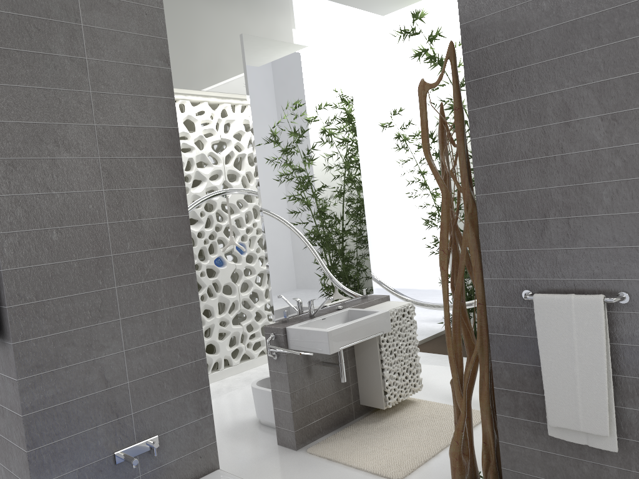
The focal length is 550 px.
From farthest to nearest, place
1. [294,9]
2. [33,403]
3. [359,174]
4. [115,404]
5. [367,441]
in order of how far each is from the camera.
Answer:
[294,9] > [359,174] > [367,441] > [115,404] > [33,403]

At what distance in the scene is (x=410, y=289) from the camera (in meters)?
11.1

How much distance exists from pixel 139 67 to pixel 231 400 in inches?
133

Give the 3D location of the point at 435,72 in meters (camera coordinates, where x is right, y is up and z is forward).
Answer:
(1.54, 2.21, 7.31)

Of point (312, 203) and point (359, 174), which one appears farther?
point (359, 174)

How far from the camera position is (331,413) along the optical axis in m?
4.01

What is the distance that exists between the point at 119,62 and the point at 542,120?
1815 mm

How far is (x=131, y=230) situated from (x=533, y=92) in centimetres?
182

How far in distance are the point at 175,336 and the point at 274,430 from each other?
2.00 metres

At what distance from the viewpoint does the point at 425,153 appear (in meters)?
2.84

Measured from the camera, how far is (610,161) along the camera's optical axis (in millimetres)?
2211

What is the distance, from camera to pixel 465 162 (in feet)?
9.13

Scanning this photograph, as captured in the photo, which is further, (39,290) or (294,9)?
(294,9)

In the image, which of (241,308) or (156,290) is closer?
(156,290)

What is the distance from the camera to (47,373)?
207 centimetres

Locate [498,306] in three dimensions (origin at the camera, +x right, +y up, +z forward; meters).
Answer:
(0.85, -0.32, 2.62)

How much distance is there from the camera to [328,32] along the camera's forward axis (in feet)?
36.4

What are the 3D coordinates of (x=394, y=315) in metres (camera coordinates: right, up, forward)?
(0.57, -0.57, 4.17)

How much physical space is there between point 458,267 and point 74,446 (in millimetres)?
2022

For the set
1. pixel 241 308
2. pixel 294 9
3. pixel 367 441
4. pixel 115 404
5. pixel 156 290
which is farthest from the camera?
pixel 294 9

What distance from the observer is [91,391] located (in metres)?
2.19

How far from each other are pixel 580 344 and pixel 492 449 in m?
0.88

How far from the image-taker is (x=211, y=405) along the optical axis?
102 inches
